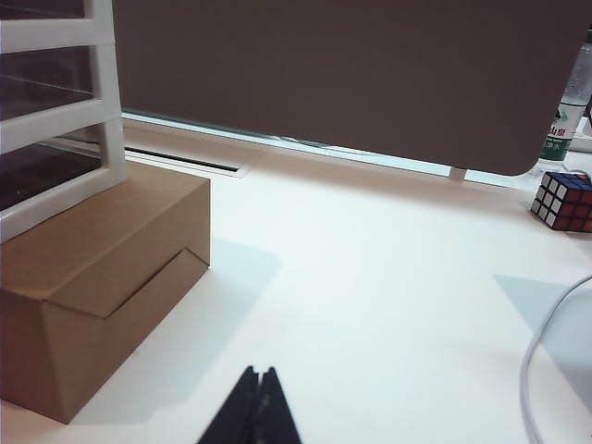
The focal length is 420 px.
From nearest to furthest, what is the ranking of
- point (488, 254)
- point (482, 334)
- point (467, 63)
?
point (482, 334) → point (488, 254) → point (467, 63)

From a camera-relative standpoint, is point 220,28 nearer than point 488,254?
No

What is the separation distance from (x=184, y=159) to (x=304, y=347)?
1.250ft

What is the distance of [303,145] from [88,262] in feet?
1.709

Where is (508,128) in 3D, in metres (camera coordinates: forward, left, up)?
(0.589, -0.288, 0.129)

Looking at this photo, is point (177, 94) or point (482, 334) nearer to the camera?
point (482, 334)

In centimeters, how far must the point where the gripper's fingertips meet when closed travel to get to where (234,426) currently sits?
1.7

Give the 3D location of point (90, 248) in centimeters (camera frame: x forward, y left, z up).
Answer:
(24.5, 12.2, -1.6)

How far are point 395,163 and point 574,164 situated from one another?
0.369 meters

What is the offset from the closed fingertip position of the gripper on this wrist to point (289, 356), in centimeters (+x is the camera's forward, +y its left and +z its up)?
(21.3, 0.0, -6.2)

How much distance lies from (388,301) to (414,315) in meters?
0.025

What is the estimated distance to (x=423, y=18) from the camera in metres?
0.545

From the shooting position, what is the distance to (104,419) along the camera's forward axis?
9.87 inches

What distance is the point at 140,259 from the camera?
0.277m

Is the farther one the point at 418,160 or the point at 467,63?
the point at 418,160

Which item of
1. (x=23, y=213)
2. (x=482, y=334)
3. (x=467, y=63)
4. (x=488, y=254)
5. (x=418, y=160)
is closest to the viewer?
(x=23, y=213)

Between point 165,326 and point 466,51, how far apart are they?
1.632 ft

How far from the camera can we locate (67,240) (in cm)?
24.9

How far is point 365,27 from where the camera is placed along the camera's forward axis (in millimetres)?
566

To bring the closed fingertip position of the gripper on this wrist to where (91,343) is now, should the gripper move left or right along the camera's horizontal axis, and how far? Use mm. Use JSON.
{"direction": "left", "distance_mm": 114}

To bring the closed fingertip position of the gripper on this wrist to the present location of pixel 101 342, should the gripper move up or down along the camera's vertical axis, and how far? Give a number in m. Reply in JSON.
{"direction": "down", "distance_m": 0.037}

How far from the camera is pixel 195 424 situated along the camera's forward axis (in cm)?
25.5

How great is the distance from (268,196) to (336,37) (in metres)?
0.243

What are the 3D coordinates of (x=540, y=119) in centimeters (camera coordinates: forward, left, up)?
(57.4, -32.5, 13.7)

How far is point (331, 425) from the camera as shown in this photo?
26.5cm

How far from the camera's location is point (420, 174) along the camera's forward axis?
667mm

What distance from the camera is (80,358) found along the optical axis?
242mm
